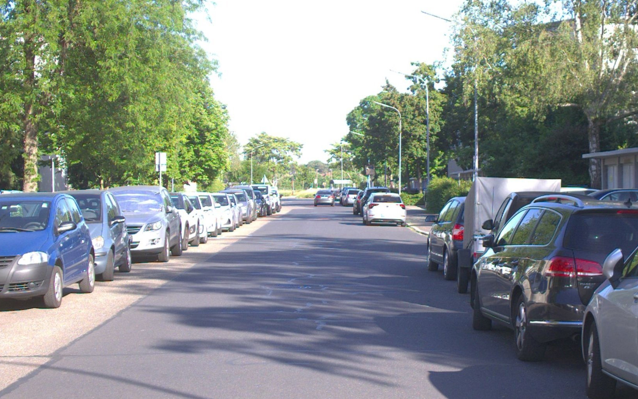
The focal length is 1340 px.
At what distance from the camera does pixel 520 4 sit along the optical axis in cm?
6084

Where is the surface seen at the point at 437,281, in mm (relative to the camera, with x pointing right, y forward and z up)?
(1969, 22331, -1354)

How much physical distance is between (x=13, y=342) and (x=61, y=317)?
8.19 ft

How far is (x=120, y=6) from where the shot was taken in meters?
52.4

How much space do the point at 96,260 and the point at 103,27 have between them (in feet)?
112

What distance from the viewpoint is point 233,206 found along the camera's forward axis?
155ft

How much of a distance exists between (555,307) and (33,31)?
43423mm

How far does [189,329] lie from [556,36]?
42116 millimetres

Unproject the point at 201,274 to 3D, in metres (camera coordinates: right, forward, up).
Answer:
(-2.08, 23.67, -1.32)

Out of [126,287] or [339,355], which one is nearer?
[339,355]

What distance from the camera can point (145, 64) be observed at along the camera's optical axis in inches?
2113

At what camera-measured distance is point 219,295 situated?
62.1ft

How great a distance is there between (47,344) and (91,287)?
8070 mm

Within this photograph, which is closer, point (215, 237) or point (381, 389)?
point (381, 389)

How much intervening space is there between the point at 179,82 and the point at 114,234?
34.4m

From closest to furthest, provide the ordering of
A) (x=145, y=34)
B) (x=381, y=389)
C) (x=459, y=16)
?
(x=381, y=389)
(x=145, y=34)
(x=459, y=16)

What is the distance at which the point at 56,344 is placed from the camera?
13.5 metres

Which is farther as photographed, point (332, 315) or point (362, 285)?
point (362, 285)

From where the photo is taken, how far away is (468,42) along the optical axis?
55.2 metres

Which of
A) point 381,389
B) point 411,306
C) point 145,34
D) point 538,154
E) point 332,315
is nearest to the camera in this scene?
point 381,389

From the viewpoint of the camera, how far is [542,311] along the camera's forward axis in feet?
39.1

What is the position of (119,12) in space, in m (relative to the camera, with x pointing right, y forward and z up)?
(-7.80, 52.14, 7.24)

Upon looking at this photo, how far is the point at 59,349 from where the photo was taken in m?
13.1
